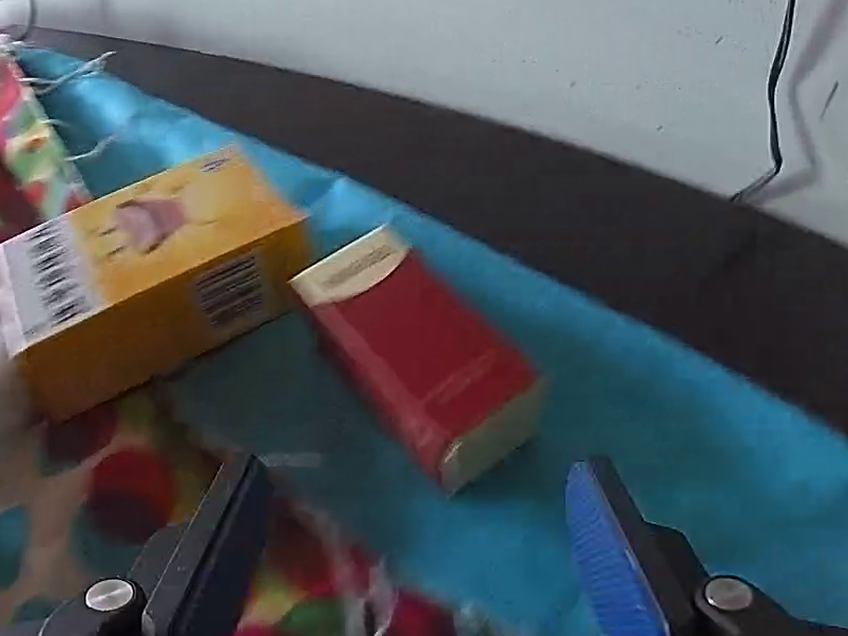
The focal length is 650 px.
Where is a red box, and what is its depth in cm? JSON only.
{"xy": [426, 357], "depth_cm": 14.3}
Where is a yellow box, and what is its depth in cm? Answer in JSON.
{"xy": [152, 283], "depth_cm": 15.4}
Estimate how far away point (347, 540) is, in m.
0.140
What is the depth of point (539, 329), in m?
0.174
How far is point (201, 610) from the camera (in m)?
0.076
